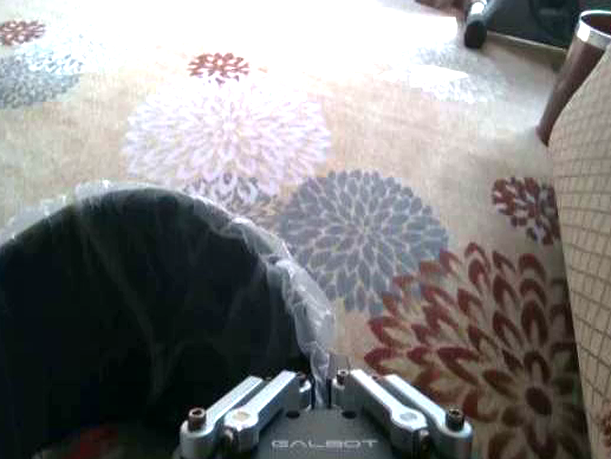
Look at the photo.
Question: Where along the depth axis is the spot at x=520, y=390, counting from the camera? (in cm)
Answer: ~63.6 cm.

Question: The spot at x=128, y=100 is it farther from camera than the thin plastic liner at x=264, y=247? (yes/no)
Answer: Yes.

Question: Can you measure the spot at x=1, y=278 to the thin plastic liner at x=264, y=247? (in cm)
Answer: ~14.6 cm.

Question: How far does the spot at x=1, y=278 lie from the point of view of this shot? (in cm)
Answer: ~20.5 cm.

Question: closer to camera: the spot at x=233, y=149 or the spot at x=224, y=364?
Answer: The spot at x=224, y=364.

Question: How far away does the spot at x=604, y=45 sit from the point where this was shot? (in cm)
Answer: ~98.1 cm.

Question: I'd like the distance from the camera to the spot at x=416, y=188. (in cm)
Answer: ~96.8 cm.

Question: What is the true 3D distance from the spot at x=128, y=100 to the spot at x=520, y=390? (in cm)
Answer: ~113.1 cm.

